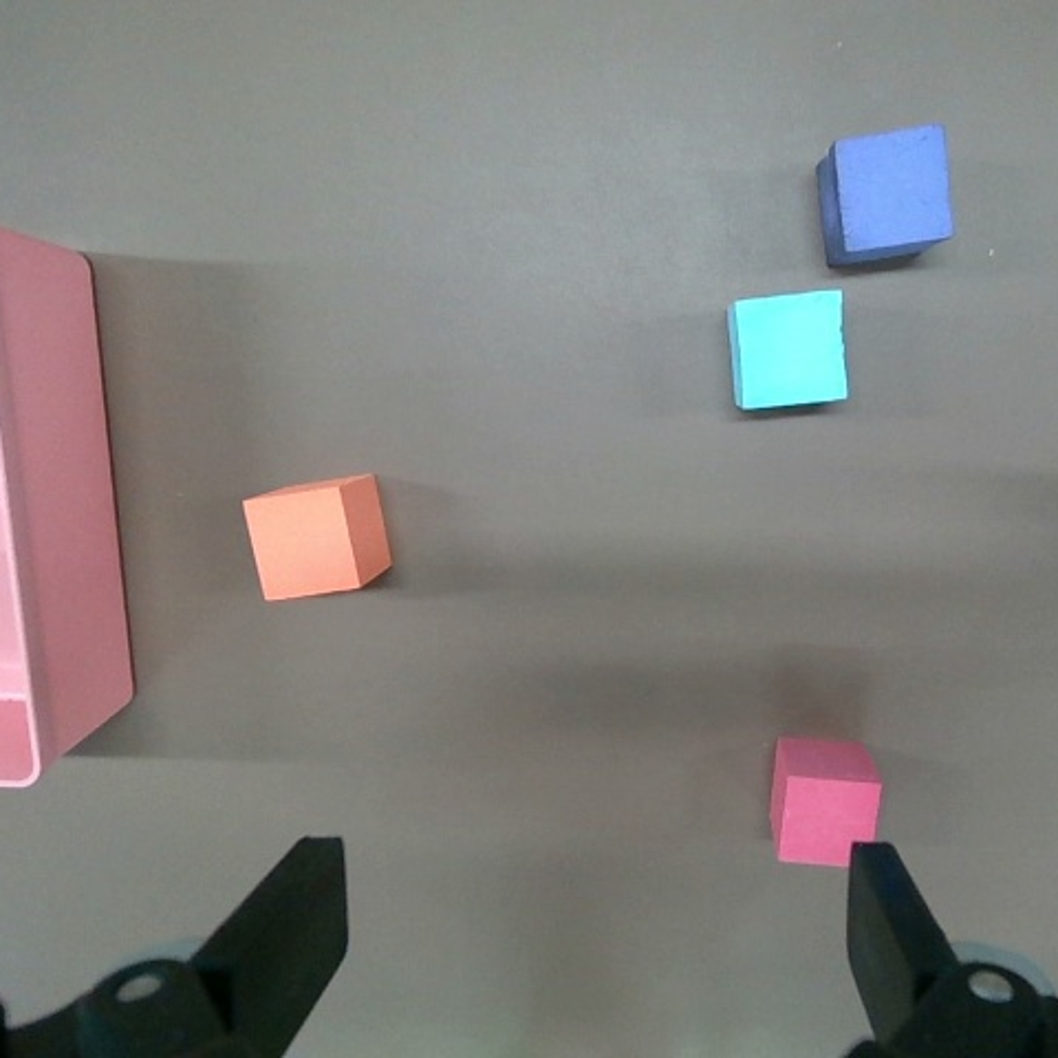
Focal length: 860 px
In a selfie-style mirrored version of this photo, is the blue block located at x=787, y=336 on the right side?
Answer: no
Gust hitting the blue block located at x=787, y=336 on its outward-facing side: would it move right or left in the photo?
Answer: left
